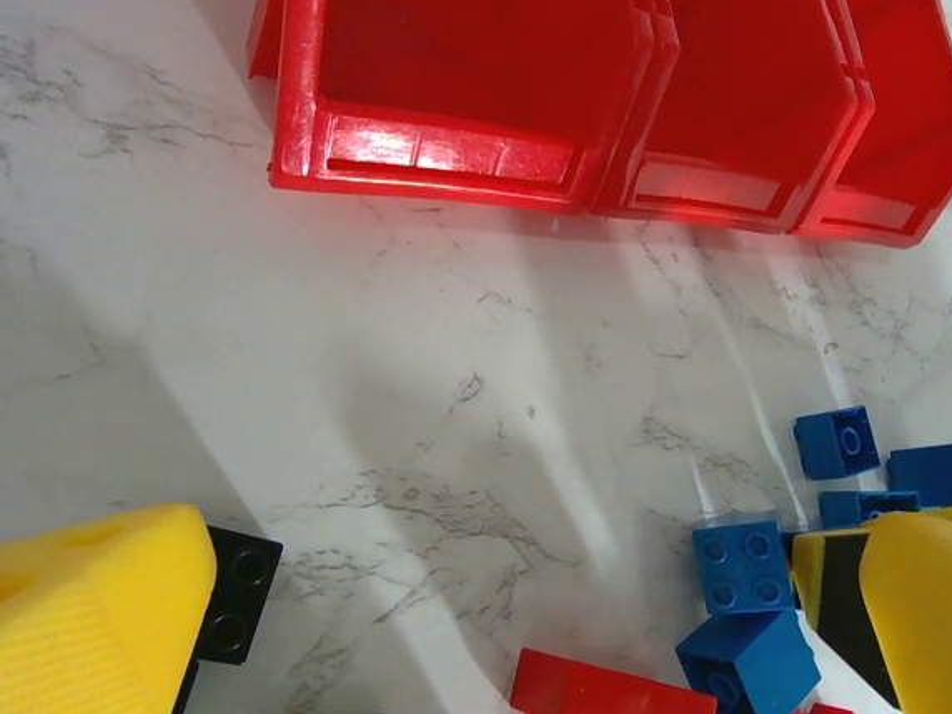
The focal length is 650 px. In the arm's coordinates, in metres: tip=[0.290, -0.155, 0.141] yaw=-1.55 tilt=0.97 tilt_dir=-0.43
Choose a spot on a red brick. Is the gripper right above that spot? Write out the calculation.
Red brick: at (614, 701)
Spot straight below the gripper: (314, 546)
Error right in the image ≈ 0.091 m
Error up in the image ≈ -0.046 m
Image right, in the arm's axes = (cos(yaw), sin(yaw)) = (cos(-1.55), sin(-1.55)) = (0.021, -1.000)
Image up, in the arm's axes = (-sin(yaw), cos(yaw)) = (1.000, 0.021)
Move = error right × image right + error up × image up = 0.091 × (0.021, -1.000) + (-0.046) × (1.000, 0.021) = (-0.044, -0.092) m
New position = tip + move = (0.290, -0.155) + (-0.044, -0.092) = (0.246, -0.247) m
Distance to move = √((-0.044)² + (-0.092)²) = 0.102 m
Lined up (within 0.02 m)? 0.102 ≥ 0.02, so no
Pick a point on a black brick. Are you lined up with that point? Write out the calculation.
Black brick: at (235, 598)
Spot straight below the gripper: (314, 546)
Error right in the image ≈ -0.023 m
Error up in the image ≈ -0.014 m
Image right, in the arm's axes = (cos(yaw), sin(yaw)) = (cos(-1.55), sin(-1.55)) = (0.021, -1.000)
Image up, in the arm's axes = (-sin(yaw), cos(yaw)) = (1.000, 0.021)
Move = error right × image right + error up × image up = -0.023 × (0.021, -1.000) + (-0.014) × (1.000, 0.021) = (-0.014, 0.023) m
New position = tip + move = (0.290, -0.155) + (-0.014, 0.023) = (0.276, -0.132) m
Distance to move = √((-0.014)² + 0.023²) = 0.027 m
Lined up (within 0.02 m)? 0.027 ≥ 0.02, so no
